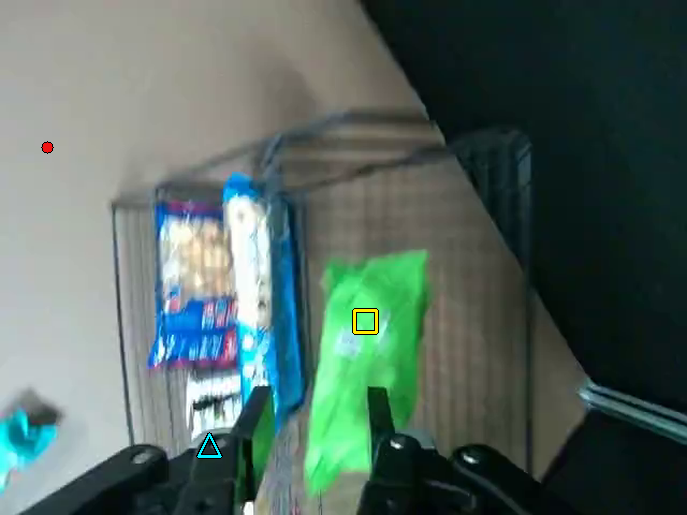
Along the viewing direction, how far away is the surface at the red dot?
18.1 inches
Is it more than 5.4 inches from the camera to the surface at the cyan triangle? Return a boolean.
False
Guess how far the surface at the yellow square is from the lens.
8.2 inches
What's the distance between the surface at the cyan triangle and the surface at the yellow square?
4.4 inches
